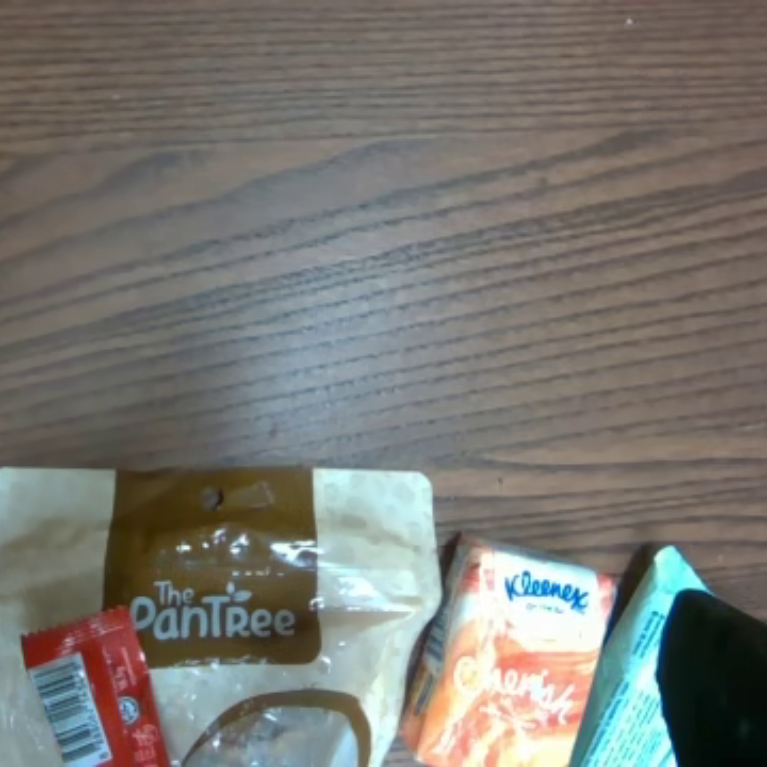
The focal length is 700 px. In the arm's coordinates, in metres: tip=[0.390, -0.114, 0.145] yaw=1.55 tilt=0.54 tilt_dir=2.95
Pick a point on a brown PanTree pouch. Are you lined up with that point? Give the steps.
Brown PanTree pouch: at (209, 576)
Going straight down, the gripper lands at: (240, 517)
Offset right in the image ≈ -0.010 m
Offset up in the image ≈ -0.018 m
Image right, in the arm's axes = (cos(yaw), sin(yaw)) = (cos(1.55), sin(1.55)) = (0.021, 1.000)
Image up, in the arm's axes = (-sin(yaw), cos(yaw)) = (-1.000, 0.021)
Move = offset right * image right + offset up * image up = -0.010 * (0.021, 1.000) + (-0.018) * (-1.000, 0.021) = (0.018, -0.010) m
Target = tip + move = (0.390, -0.114) + (0.018, -0.010) = (0.408, -0.124) m
Length of the move = sqrt(0.018^2 + (-0.010)^2) = 0.021 m
Lined up (within 0.02 m)? 0.021 >= 0.02, so no
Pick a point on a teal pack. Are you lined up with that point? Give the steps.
Teal pack: at (642, 672)
Going straight down, the gripper lands at: (240, 517)
Offset right in the image ≈ 0.048 m
Offset up in the image ≈ -0.004 m
Image right, in the arm's axes = (cos(yaw), sin(yaw)) = (cos(1.55), sin(1.55)) = (0.021, 1.000)
Image up, in the arm's axes = (-sin(yaw), cos(yaw)) = (-1.000, 0.021)
Move = offset right * image right + offset up * image up = 0.048 * (0.021, 1.000) + (-0.004) * (-1.000, 0.021) = (0.005, 0.048) m
Target = tip + move = (0.390, -0.114) + (0.005, 0.048) = (0.395, -0.066) m
Length of the move = sqrt(0.005^2 + 0.048^2) = 0.048 m
Lined up (within 0.02 m)? 0.048 >= 0.02, so no
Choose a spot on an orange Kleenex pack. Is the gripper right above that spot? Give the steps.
Orange Kleenex pack: at (508, 661)
Going straight down, the gripper lands at: (240, 517)
Offset right in the image ≈ 0.087 m
Offset up in the image ≈ -0.044 m
Image right, in the arm's axes = (cos(yaw), sin(yaw)) = (cos(1.55), sin(1.55)) = (0.021, 1.000)
Image up, in the arm's axes = (-sin(yaw), cos(yaw)) = (-1.000, 0.021)
Move = offset right * image right + offset up * image up = 0.087 * (0.021, 1.000) + (-0.044) * (-1.000, 0.021) = (0.046, 0.086) m
Target = tip + move = (0.390, -0.114) + (0.046, 0.086) = (0.436, -0.028) m
Length of the move = sqrt(0.046^2 + 0.086^2) = 0.098 m
Lined up (within 0.02 m)? 0.098 >= 0.02, so no
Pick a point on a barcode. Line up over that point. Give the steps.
Barcode: at (73, 714)
Going straight down, the gripper lands at: (240, 517)
Offset right in the image ≈ -0.049 m
Offset up in the image ≈ -0.056 m
Image right, in the arm's axes = (cos(yaw), sin(yaw)) = (cos(1.55), sin(1.55)) = (0.021, 1.000)
Image up, in the arm's axes = (-sin(yaw), cos(yaw)) = (-1.000, 0.021)
Move = offset right * image right + offset up * image up = -0.049 * (0.021, 1.000) + (-0.056) * (-1.000, 0.021) = (0.055, -0.050) m
Target = tip + move = (0.390, -0.114) + (0.055, -0.050) = (0.445, -0.164) m
Length of the move = sqrt(0.055^2 + (-0.050)^2) = 0.074 m
Lined up already (within 0.02 m)? 0.074 >= 0.02, so no
